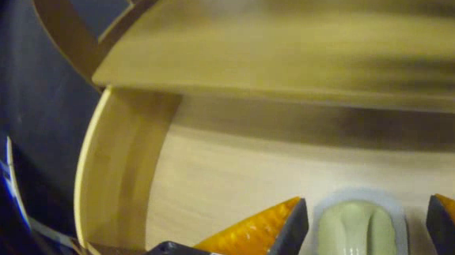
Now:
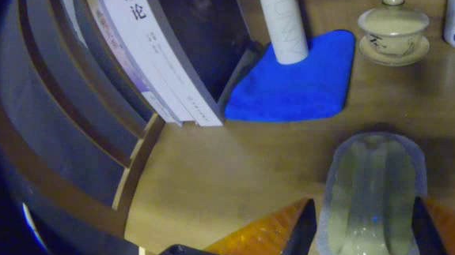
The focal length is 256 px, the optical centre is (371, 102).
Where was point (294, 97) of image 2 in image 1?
out of view
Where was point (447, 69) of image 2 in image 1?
out of view
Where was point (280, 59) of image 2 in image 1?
out of view
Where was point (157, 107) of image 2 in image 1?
out of view
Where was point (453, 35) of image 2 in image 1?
out of view
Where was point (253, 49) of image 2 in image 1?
out of view
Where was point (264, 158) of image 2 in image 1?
out of view
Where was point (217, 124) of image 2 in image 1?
out of view
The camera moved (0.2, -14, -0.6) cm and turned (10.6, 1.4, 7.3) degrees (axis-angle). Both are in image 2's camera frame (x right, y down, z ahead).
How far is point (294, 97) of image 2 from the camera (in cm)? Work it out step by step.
In image 1: out of view, so can't triangulate
Depth ≈ 25.1 cm
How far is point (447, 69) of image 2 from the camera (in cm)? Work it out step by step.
In image 1: out of view, so can't triangulate
Depth ≈ 29.8 cm
